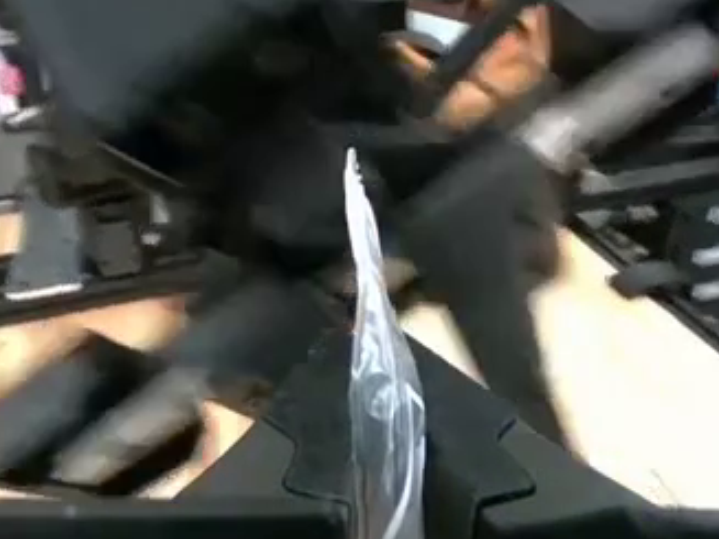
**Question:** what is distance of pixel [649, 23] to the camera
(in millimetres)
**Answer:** 140 mm

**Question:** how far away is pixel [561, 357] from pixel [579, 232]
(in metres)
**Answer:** 0.172 m

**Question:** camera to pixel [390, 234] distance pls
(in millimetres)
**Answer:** 151 mm

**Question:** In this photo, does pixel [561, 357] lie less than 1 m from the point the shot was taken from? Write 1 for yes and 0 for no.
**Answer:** 1

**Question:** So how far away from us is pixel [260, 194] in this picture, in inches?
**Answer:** 5.9 in

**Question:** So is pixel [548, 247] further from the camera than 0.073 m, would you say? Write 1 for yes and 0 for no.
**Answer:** 1

